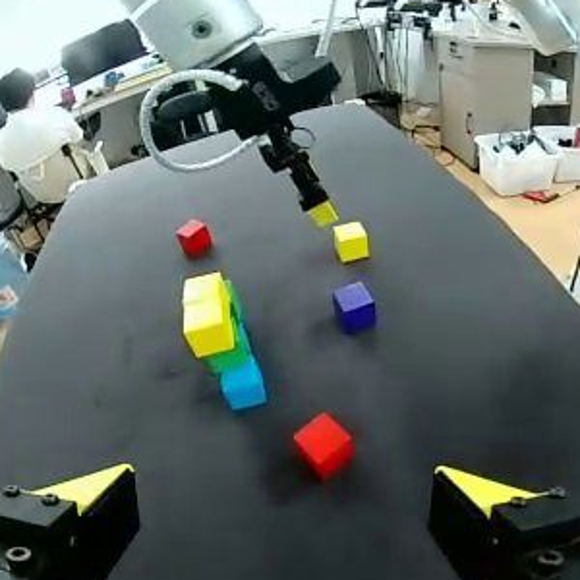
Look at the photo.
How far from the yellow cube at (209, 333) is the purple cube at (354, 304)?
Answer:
My estimate is 13.6 centimetres.
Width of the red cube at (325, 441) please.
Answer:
3.9 centimetres
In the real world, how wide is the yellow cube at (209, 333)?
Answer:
About 3.5 centimetres, judging by the image.
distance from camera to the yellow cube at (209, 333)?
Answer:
Looks like 29.2 centimetres.
